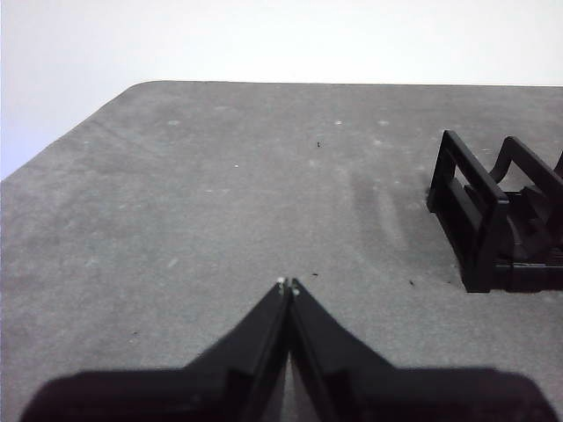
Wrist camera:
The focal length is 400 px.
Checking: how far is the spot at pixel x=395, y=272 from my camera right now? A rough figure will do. 0.31 metres.
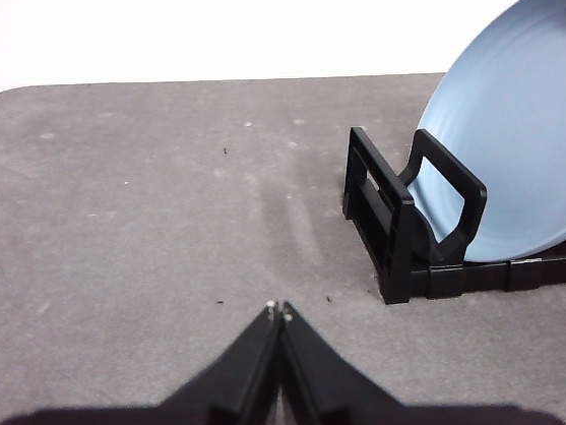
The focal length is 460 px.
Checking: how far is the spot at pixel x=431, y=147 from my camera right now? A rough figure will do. 0.35 metres.
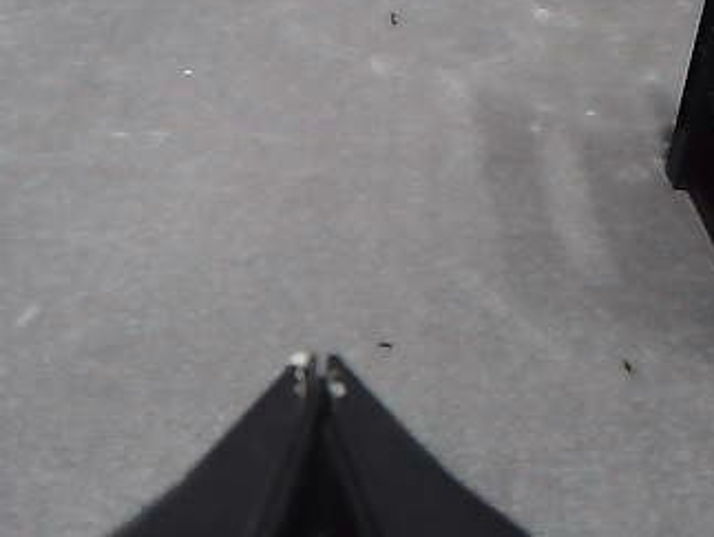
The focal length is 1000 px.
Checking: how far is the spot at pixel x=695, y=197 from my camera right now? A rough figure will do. 0.38 metres.
